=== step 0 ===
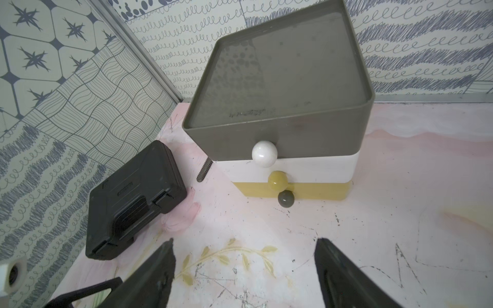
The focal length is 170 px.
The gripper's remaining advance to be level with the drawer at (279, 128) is 10.3 cm.
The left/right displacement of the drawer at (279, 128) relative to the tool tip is 3.4 cm right.
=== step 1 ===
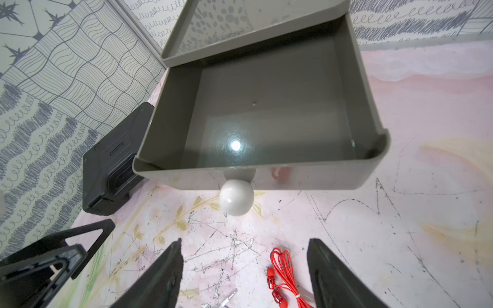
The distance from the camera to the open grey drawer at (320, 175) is 11.5 cm.
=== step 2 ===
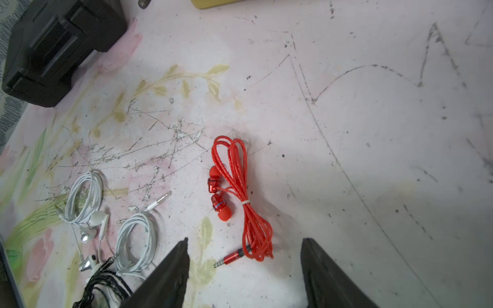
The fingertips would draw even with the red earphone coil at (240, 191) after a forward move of 4.8 cm.
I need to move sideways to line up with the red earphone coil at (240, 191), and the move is 0.4 cm left.
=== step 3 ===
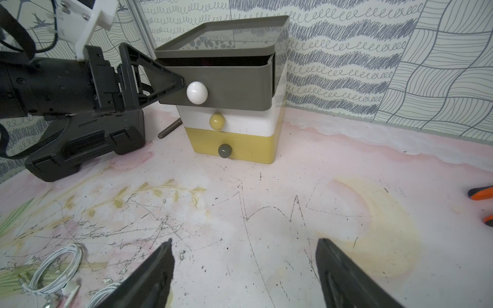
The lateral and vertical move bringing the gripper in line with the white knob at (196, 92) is 7.4 cm left and 4.4 cm up.
